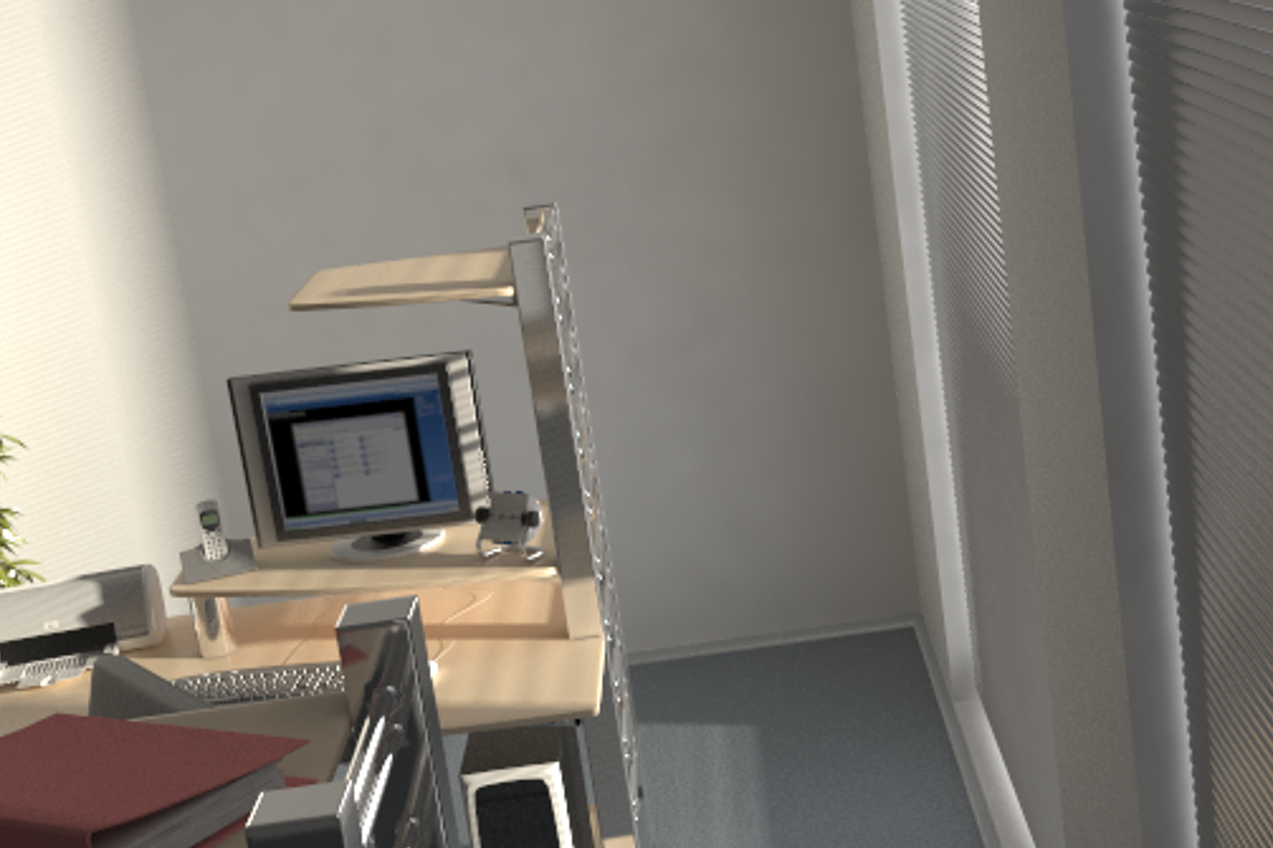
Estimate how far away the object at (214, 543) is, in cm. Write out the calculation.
Edge pixels: (213, 499), (213, 578)
True size ≈ 17.0 cm
Apparent size = 578 - 499 = 79 px
Focal length ≈ 2240 px
Distance from the camera = focal length × true size / apparent size = 2240 × 17.0 / 79 = 482.0 cm
